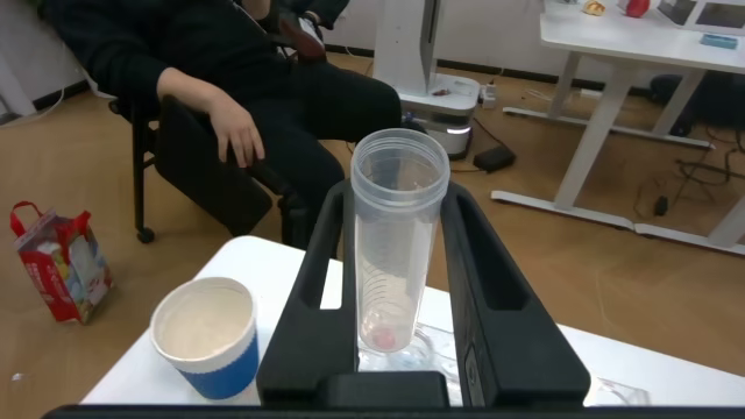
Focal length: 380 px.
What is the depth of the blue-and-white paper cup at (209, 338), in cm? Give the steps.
Physical size ≈ 7.1 cm
Opposite edges: (154, 343), (254, 335)
Apparent size = √((254 - 154)² + (343 - 335)²) = 100 px
Distance = focal length × physical size / apparent size = 380 × 7.1 / 100 = 27.0 cm
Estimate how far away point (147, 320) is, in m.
1.189
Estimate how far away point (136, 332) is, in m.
1.155
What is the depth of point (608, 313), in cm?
126.0
